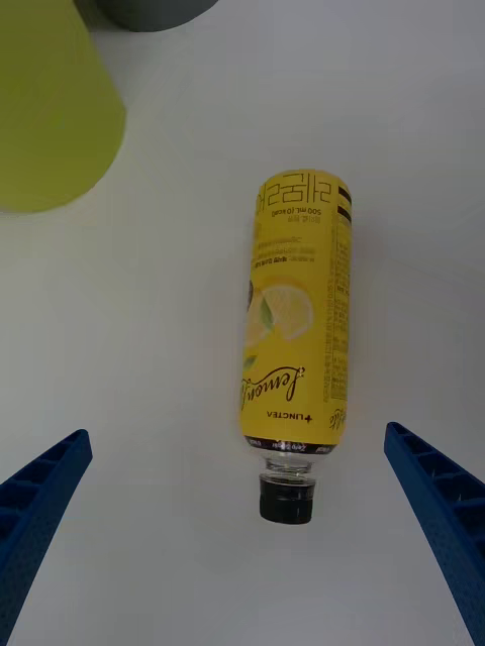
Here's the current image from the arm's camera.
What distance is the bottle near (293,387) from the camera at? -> It's 21.1 centimeters away.
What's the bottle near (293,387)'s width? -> Somewhere near 5.8 centimeters.
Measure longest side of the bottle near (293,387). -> around 20.2 centimeters
